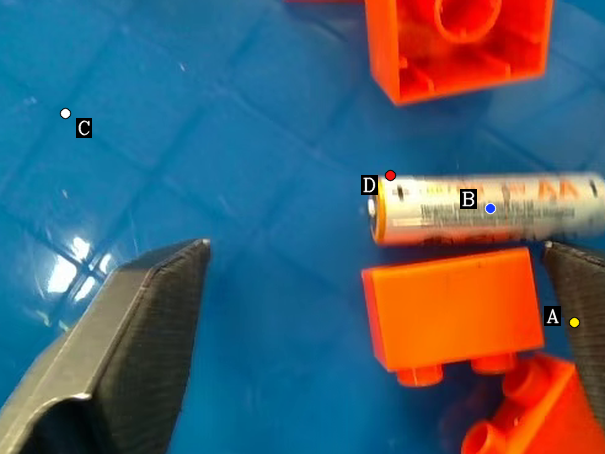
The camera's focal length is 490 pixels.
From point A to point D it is five centimetres.
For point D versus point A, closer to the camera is point A.
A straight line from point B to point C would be ten centimetres long.
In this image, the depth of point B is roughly ten centimetres.
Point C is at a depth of twelve centimetres.
